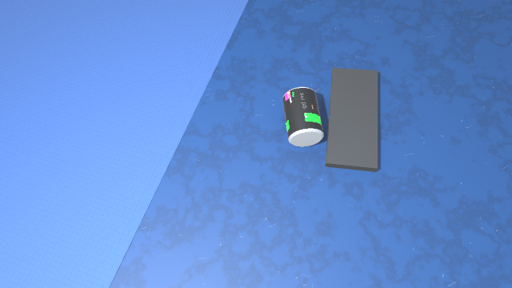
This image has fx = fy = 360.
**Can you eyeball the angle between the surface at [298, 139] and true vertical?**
0 degrees

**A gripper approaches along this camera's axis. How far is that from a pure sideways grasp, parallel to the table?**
63 degrees

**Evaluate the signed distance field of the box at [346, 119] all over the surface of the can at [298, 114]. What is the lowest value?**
1.3 centimetres

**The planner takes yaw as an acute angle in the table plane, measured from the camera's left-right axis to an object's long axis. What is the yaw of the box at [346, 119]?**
82 degrees

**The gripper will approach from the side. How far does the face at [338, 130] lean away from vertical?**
90 degrees

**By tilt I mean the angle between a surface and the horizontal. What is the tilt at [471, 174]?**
0 degrees

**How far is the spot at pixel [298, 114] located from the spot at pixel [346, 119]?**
11.9 centimetres

